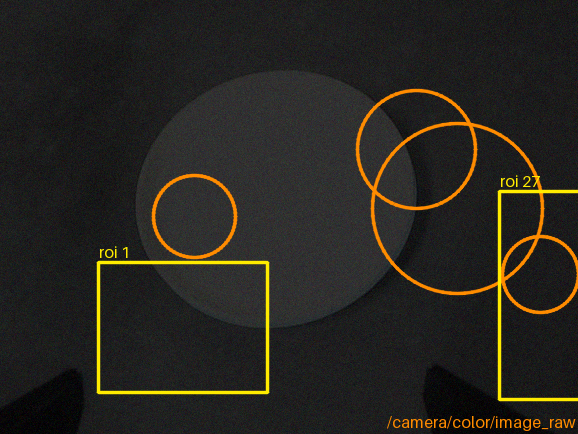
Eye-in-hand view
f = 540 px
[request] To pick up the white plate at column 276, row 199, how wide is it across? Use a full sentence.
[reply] Measured across, the white plate at column 276, row 199 comes to 20.5 cm.
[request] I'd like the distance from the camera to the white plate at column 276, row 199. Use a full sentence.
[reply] The distance between the lens and the white plate at column 276, row 199 is 41.9 cm.
